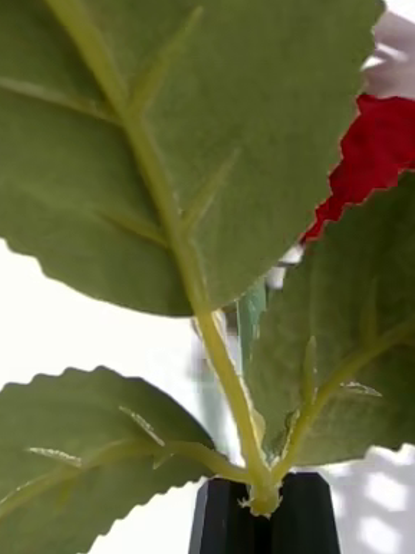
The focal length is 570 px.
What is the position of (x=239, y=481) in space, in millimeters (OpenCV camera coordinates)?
(6, 35, 101)

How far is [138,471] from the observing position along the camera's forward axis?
98mm

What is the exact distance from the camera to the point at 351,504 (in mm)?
340

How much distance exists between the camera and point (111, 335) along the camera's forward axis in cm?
28.7

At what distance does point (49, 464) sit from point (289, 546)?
1.50 inches

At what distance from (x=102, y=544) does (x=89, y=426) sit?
24.3 cm

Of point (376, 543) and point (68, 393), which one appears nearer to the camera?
point (68, 393)

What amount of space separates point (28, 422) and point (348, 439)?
5.1 centimetres

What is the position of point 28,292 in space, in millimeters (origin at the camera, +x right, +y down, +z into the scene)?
(-80, 6, 263)

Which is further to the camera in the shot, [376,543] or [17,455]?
[376,543]

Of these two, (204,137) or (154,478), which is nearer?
(204,137)

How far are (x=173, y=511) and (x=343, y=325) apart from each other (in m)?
0.27

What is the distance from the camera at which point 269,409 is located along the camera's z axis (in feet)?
0.32

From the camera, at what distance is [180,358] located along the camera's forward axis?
0.31m

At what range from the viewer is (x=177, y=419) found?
0.10 meters

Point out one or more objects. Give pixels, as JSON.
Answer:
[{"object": "red flowers", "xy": [384, 151]}]

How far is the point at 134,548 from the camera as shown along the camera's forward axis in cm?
31.5

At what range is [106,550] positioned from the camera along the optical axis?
12.12 inches
